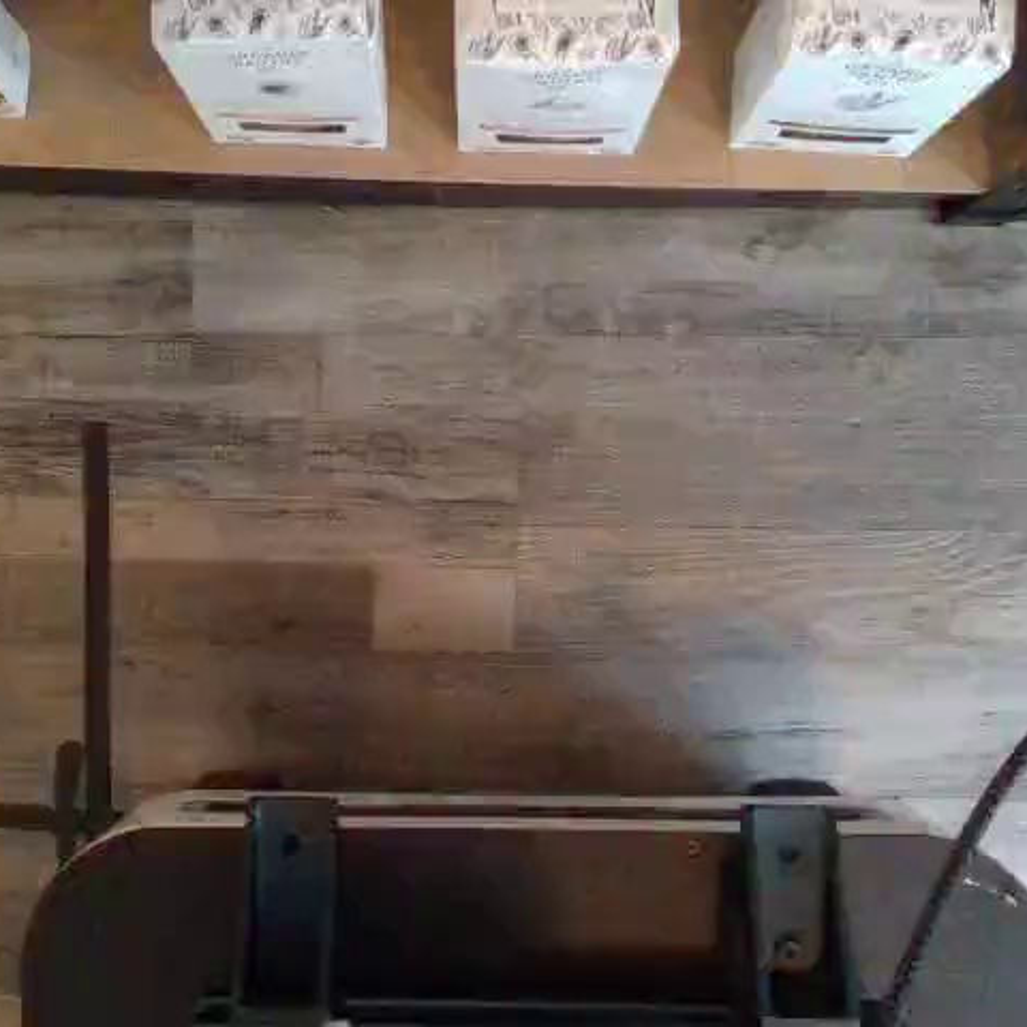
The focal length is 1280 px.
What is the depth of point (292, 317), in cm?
96.8
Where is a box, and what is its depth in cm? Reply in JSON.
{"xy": [289, 73], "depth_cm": 76.2}
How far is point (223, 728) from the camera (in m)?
0.974
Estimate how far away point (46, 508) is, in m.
0.977
